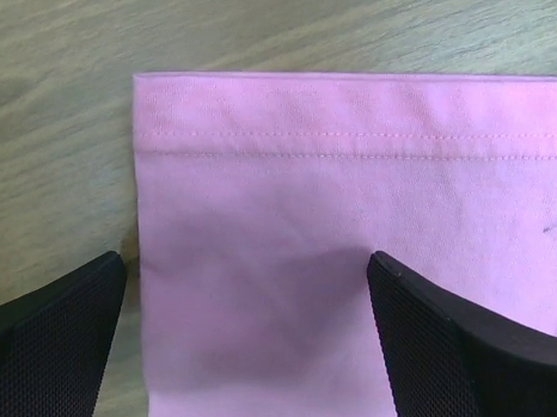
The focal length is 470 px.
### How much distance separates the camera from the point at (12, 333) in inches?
3.3 inches

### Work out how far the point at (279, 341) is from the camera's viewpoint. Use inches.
6.3 inches

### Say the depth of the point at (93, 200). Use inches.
5.8 inches

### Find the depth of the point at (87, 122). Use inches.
5.6 inches

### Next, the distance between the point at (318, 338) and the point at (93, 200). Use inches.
3.4 inches

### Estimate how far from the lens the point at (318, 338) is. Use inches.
6.3 inches

